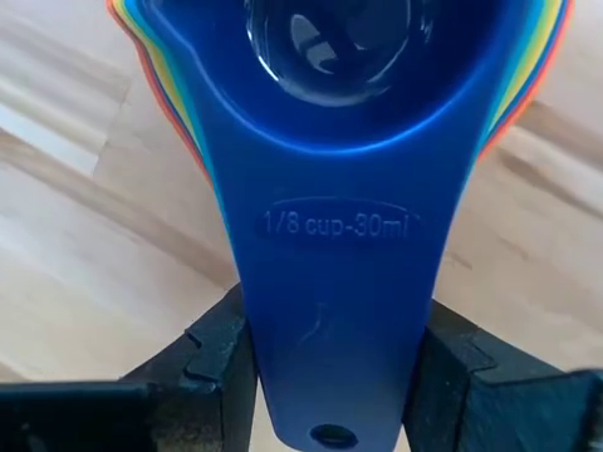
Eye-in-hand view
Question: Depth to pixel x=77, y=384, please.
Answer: From the lens, pixel x=77, y=384 is about 0.036 metres away.

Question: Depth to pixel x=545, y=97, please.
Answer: From the lens, pixel x=545, y=97 is about 0.131 metres away.

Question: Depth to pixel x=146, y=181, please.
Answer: From the lens, pixel x=146, y=181 is about 0.149 metres away.

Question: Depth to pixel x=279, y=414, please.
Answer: From the lens, pixel x=279, y=414 is about 0.094 metres away.

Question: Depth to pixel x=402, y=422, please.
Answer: From the lens, pixel x=402, y=422 is about 0.088 metres away.

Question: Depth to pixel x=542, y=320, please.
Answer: From the lens, pixel x=542, y=320 is about 0.146 metres away.

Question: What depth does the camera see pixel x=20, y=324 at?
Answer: The distance from the camera to pixel x=20, y=324 is 0.166 metres.

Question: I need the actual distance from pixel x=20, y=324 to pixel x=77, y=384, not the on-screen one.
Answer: The estimated distance from pixel x=77, y=384 to pixel x=20, y=324 is 0.166 metres.

